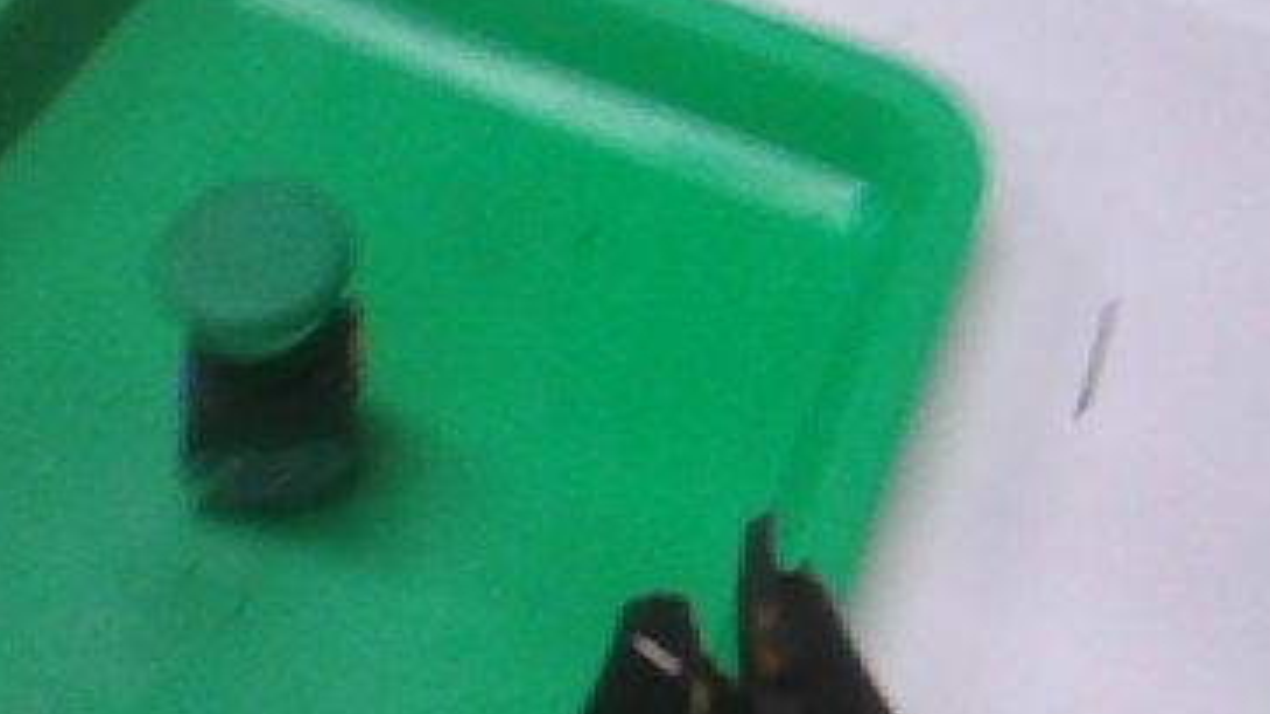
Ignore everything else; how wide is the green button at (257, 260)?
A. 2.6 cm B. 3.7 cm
B
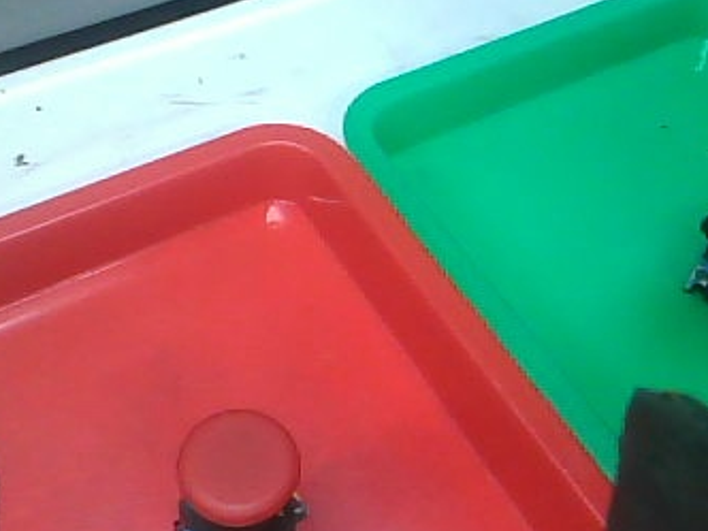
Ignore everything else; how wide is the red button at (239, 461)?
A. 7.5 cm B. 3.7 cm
B
